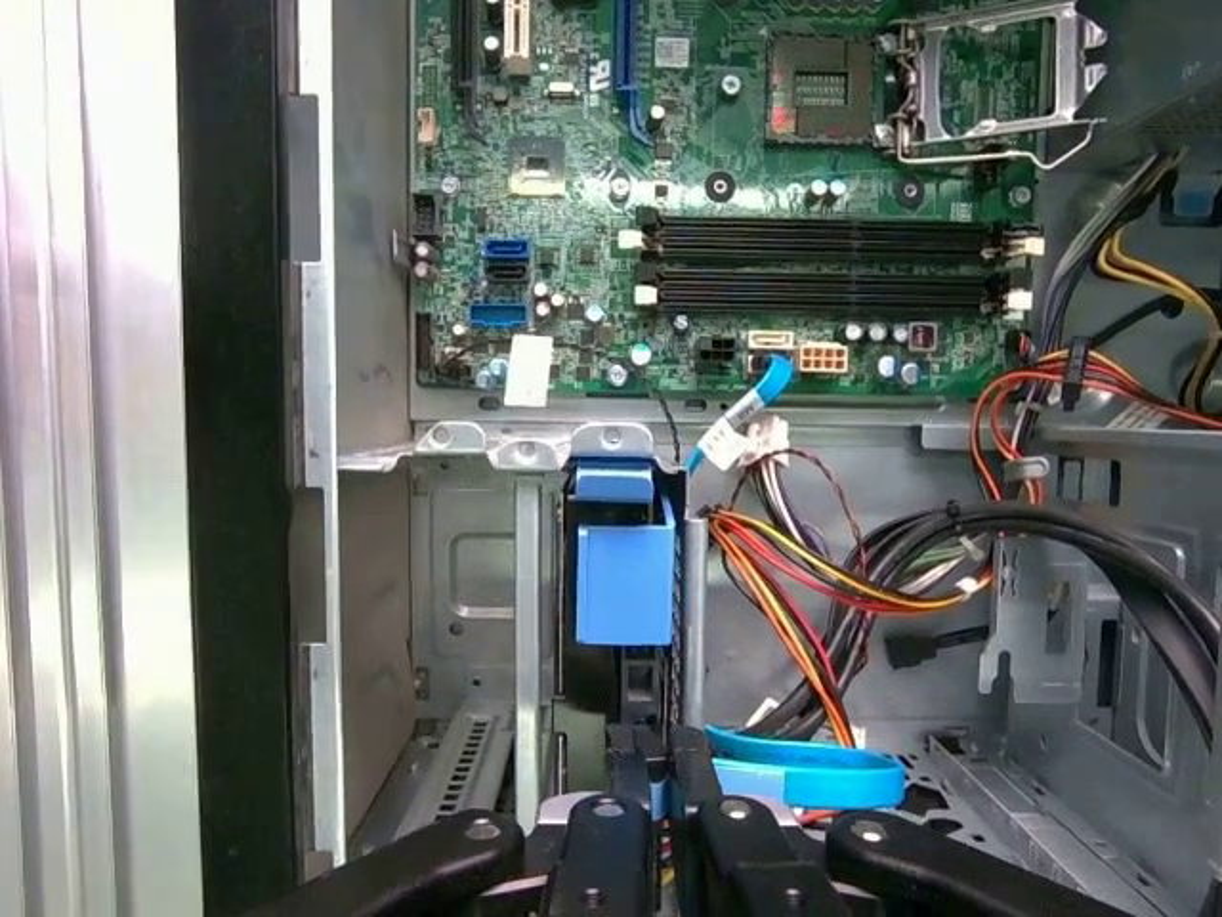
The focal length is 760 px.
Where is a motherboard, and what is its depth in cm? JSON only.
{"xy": [669, 190], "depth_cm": 29.3}
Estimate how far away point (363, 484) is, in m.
0.248
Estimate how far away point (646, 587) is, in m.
0.163
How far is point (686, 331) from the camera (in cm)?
29.6
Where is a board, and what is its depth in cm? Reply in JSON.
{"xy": [701, 48], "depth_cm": 28.9}
